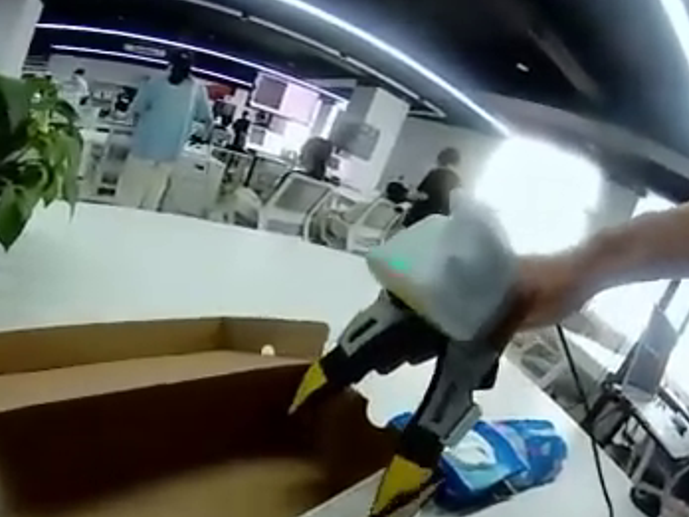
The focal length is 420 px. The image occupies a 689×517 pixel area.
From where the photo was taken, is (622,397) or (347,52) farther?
(347,52)

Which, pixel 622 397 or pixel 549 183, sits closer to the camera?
pixel 622 397

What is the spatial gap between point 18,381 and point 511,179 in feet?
17.231

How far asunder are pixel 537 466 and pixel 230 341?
43.5 cm

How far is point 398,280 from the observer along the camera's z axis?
0.750ft

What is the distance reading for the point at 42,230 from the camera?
63.0 cm

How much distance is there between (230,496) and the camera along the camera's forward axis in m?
0.275

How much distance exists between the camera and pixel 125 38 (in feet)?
15.454

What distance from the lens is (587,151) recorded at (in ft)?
13.594

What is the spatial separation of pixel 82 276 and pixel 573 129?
15.805 feet

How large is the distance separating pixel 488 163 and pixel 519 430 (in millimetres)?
5072

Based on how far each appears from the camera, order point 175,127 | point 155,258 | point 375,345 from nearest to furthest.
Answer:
point 375,345 < point 155,258 < point 175,127

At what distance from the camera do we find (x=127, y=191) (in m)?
2.430

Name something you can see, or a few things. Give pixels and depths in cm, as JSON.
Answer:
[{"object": "blue bag", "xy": [480, 460], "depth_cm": 41.5}]

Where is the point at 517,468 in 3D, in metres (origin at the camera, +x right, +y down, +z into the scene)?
(0.224, 0.238, 0.437)

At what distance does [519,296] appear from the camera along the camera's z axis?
0.843 feet

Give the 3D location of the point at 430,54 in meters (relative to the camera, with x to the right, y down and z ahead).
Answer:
(1.015, -2.348, 4.261)

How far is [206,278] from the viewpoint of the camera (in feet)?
2.248
